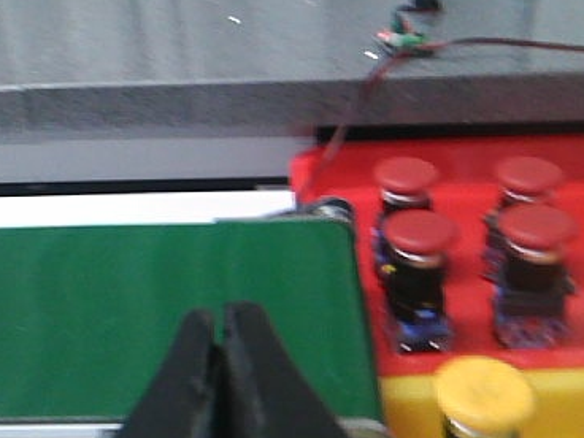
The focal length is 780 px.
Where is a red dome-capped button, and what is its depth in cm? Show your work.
Pixel: (418, 232)
Endpoints: (384, 232), (457, 232)
Size in the image = 457 - 384 = 73 px
True size ≈ 3.6 cm
Depth = focal length × true size / size in the image = 780 × 3.6 / 73 = 38.5 cm
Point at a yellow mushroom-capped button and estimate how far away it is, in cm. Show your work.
Pixel: (484, 394)
Endpoints: (437, 395), (534, 395)
Size in the image = 534 - 437 = 97 px
True size ≈ 3.5 cm
Depth = focal length × true size / size in the image = 780 × 3.5 / 97 = 28.1 cm
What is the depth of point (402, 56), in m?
0.585
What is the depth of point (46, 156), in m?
0.621
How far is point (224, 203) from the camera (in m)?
0.599
